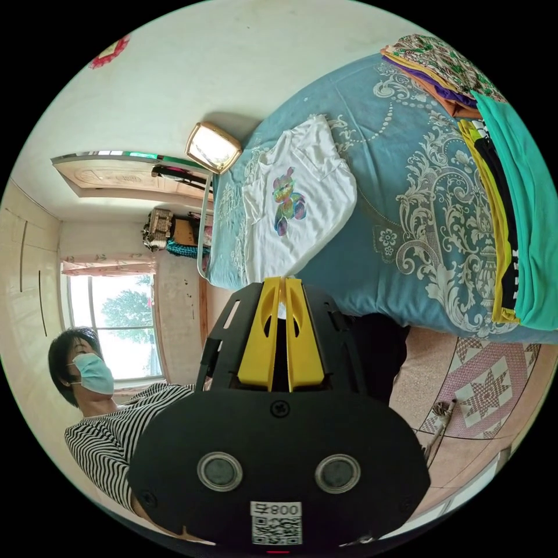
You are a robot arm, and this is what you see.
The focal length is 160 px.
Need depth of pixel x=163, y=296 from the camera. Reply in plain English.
Pixel x=163, y=296 has a depth from the camera of 288.3 cm.
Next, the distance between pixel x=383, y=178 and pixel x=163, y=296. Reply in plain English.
Between pixel x=383, y=178 and pixel x=163, y=296, the distance is 378.6 cm.
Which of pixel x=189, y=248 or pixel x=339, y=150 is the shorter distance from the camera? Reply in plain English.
Between pixel x=189, y=248 and pixel x=339, y=150, the one that comes first in depth is pixel x=339, y=150.
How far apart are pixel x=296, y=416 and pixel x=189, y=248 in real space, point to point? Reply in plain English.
A string stretched from pixel x=296, y=416 to pixel x=189, y=248 would measure 314.3 cm.
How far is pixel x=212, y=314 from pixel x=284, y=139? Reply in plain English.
The distance separating pixel x=212, y=314 and pixel x=284, y=139 is roughly 334.3 cm.
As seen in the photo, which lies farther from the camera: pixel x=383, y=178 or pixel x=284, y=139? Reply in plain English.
Between pixel x=284, y=139 and pixel x=383, y=178, the one that lies farther from the camera is pixel x=284, y=139.
